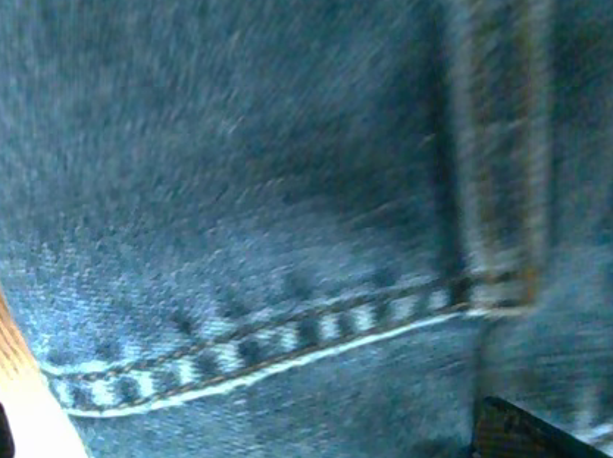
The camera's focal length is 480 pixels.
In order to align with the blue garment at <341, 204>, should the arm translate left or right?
Right
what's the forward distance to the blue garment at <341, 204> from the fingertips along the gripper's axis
0.032 m
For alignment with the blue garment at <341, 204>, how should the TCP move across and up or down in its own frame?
0.022 m to the right, 0.036 m up
